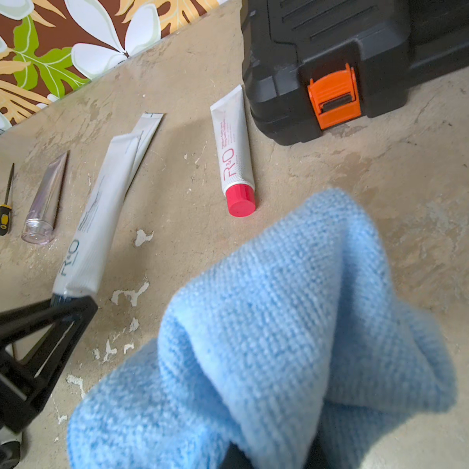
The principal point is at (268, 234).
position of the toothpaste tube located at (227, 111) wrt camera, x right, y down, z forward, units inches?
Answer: (-2.0, -5.3, 12.2)
